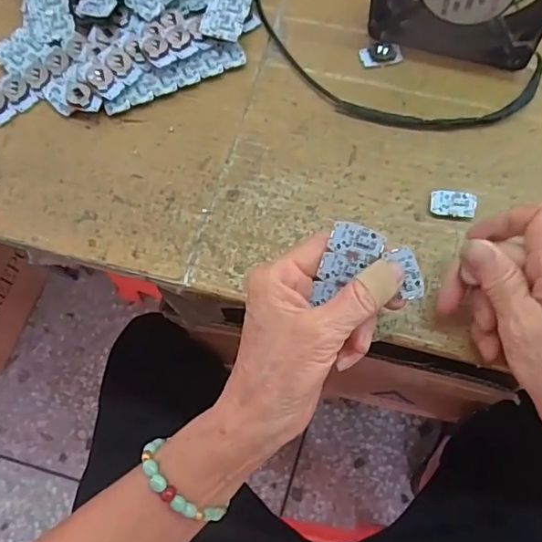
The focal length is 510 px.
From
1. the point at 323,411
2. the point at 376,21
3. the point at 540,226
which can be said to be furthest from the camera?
the point at 323,411

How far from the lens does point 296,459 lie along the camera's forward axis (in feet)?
3.304

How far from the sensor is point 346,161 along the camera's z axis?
1.177 feet

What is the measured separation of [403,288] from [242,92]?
0.200 metres

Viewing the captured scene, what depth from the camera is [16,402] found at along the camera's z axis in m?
1.111

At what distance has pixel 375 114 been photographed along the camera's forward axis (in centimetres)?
36.9

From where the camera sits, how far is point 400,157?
35.5 centimetres

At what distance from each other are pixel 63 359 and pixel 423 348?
0.992m

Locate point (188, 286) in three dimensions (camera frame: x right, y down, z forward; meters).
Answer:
(-0.053, 0.010, 0.339)

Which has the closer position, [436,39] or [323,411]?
[436,39]

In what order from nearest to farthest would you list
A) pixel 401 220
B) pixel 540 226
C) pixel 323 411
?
pixel 540 226 < pixel 401 220 < pixel 323 411

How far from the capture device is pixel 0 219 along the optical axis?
36.6 centimetres

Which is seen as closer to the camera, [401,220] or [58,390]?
[401,220]

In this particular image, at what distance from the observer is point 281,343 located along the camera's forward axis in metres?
0.255

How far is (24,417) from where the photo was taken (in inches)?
43.18

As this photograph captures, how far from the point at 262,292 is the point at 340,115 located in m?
0.167

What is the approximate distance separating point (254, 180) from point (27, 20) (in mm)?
220

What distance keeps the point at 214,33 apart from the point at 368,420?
0.830 meters

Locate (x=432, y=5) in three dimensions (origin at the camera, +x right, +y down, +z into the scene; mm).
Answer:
(109, -177, 347)

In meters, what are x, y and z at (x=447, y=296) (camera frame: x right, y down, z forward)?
(0.104, 0.015, 0.292)

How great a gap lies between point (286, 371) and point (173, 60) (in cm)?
25.3

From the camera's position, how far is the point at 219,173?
1.186 ft

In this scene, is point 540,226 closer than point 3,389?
Yes
